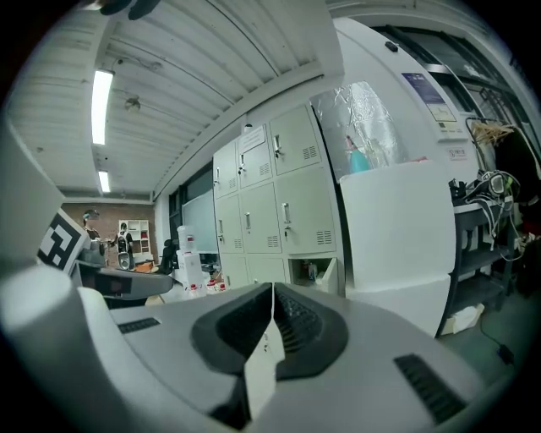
### please estimate depth for point 365,133
Report lengths in m.
0.525 m

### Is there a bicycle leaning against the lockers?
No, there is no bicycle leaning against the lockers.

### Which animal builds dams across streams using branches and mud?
The beaver builds dams across streams using branches and mud.

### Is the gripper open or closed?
Closed or nearly closed

### Point 208,205: less than 4.8 m from camera? Return a boolean.
true

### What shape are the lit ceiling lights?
Long, thin rectangles

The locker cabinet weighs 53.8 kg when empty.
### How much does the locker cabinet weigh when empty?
The empty locker cabinet weighs 53.8 kg.

### In this picture, how far from the camera is the door at 328,275 (m)?
0.391 m

